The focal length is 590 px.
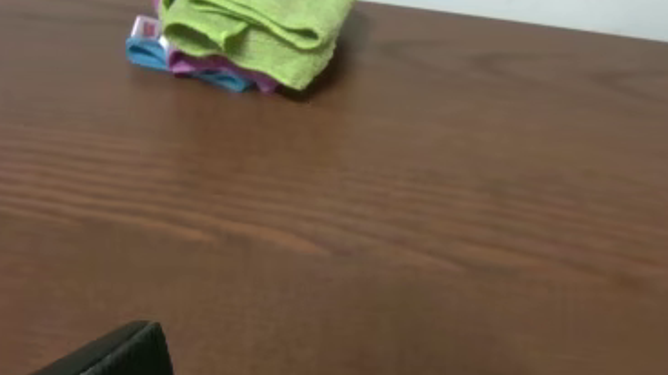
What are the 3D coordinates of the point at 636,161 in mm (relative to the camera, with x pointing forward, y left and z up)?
(404, -221, 18)

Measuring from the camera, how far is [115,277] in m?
0.32

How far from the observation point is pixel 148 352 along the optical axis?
3.85 inches

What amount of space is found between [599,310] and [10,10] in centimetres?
52.7

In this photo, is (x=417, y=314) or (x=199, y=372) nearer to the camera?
(x=199, y=372)

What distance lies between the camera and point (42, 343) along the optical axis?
0.952 ft

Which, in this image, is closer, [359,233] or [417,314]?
[417,314]

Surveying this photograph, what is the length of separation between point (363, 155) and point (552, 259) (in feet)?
0.47

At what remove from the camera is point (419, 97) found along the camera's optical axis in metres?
0.46

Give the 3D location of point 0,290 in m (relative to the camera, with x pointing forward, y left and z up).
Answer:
(0.313, 0.155, -0.048)

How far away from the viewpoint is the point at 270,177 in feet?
1.25

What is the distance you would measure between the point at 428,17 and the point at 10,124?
0.36m

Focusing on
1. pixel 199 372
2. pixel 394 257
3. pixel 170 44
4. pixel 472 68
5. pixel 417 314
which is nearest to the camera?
pixel 199 372

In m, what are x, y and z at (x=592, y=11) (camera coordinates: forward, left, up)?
(0.577, -0.271, 0.185)

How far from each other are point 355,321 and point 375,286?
0.078 ft

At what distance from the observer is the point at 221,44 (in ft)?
1.31

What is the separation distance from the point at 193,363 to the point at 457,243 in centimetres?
15.1

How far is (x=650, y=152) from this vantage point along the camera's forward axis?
412 millimetres

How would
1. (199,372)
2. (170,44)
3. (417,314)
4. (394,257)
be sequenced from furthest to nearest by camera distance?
(170,44) > (394,257) > (417,314) > (199,372)

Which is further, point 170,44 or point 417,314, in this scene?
point 170,44

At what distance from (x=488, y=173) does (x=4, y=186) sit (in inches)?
11.36

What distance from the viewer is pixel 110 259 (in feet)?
1.08

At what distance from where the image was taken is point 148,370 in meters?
0.10
